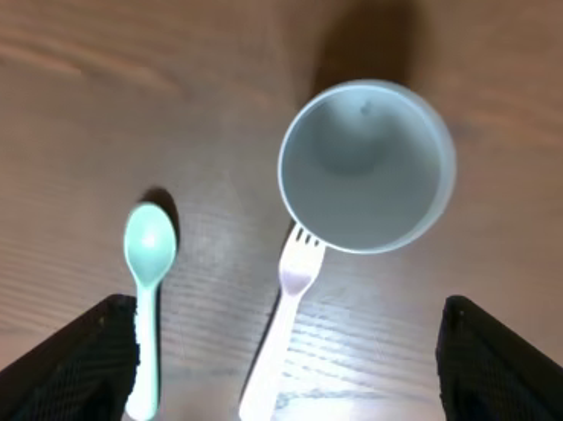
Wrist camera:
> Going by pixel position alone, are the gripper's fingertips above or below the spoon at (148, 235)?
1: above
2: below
2
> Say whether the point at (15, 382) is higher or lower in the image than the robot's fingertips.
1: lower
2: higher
1
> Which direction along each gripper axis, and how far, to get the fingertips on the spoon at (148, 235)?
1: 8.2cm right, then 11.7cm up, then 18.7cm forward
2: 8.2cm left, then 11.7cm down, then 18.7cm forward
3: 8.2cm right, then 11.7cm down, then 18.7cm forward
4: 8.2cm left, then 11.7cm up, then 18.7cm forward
2
